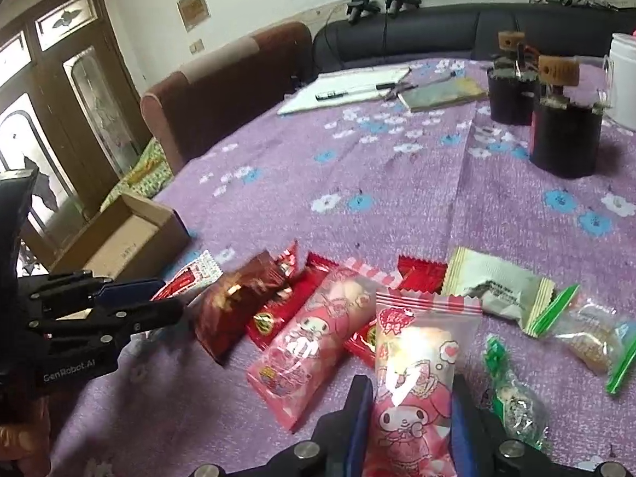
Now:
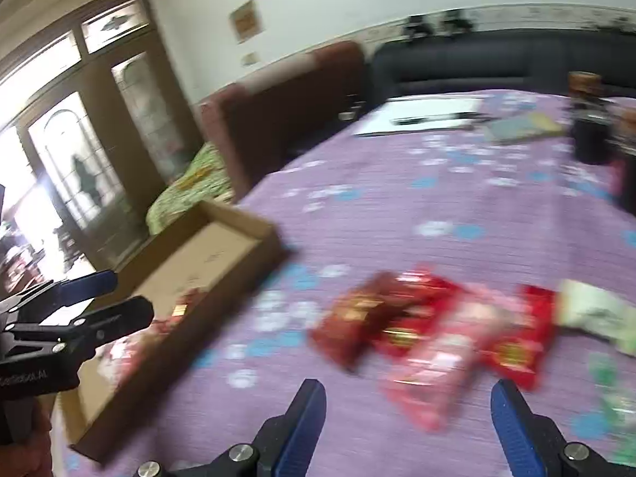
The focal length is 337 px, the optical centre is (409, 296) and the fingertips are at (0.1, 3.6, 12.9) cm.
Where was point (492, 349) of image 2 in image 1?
[357, 334]
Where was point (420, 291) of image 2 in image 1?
[288, 271]
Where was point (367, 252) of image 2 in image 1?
[258, 233]
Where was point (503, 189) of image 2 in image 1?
[406, 155]
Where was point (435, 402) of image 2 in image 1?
[291, 395]
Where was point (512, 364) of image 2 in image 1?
[376, 350]
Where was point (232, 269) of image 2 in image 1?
[130, 260]
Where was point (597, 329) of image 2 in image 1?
[490, 306]
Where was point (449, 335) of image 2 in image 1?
[308, 318]
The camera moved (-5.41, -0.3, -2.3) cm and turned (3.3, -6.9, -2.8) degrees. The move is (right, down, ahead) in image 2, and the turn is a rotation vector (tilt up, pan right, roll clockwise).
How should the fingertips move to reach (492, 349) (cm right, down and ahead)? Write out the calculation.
In image 1: (357, 334)
Lens distortion: small
With the camera's turn undone = (357, 334) rotated by (-3.3, 6.9, 2.8) degrees = (395, 352)
Parallax in x = 395 - 492 = -97 px
Pixels from centre = 395 - 409 = -14 px
Depth = (focal length * move right - pixels from centre * move ahead) / parallax = (337 * (-5.41) - (-14) * (-2.3)) / (-97) = (-1823.17 - 32.2) / (-97) = -1855.37 / (-97) = 19.1 cm
Right of the camera ≈ 4.9 cm
Down from the camera ≈ 3.1 cm
From the fingertips = (right, down, depth) - fingertips = (4.9, 3.1, 19.1) - (0.1, 3.6, 12.9) = (4.8, -0.5, 6.2) cm
Would the fingertips close on that exact spot? no
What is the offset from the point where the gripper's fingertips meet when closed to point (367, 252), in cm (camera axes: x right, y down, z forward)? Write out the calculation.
In image 1: (258, 233)
Lens distortion: too large to triangulate
Depth ≈ 29.1 cm
Right of the camera = (x - centre x) * depth / focal length = (367 - 409) * 29.1 / 337 = -3.6 cm
Down from the camera = (y - centre y) * depth / focal length = (252 - 296) * 29.1 / 337 = -3.8 cm
From the fingertips = (right, down, depth) - fingertips = (-3.6, -3.8, 29.1) - (0.1, 3.6, 12.9) = (-3.7, -7.4, 16.2) cm
Would the fingertips close on that exact spot? no
